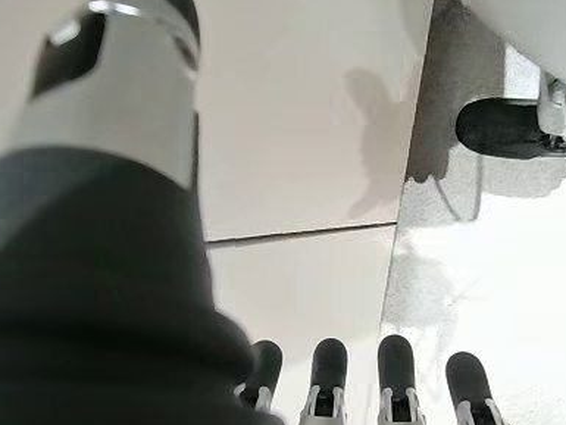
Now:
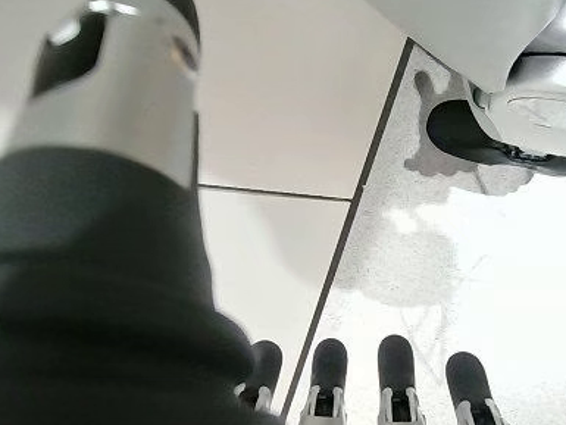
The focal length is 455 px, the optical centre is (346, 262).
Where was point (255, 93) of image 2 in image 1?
[321, 131]
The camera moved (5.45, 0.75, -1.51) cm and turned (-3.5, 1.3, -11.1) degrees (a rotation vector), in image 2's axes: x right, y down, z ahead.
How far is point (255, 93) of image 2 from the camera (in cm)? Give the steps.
Match in image 1: (321, 131)
Lens distortion: small
Corrected for the turn = (321, 131) rotated by (3.5, -1.3, 11.1) degrees = (339, 97)
Disparity in x = 339 - 255 = 84 px
Pixels from centre = 339 - 346 = -7 px
Depth = (focal length × move right - pixels from centre × move ahead) / disparity = (455 × 5.45 - (-7) × (-1.51)) / 84 = (2479.75 - 10.57) / 84 = 2469.18 / 84 = 29.4 cm
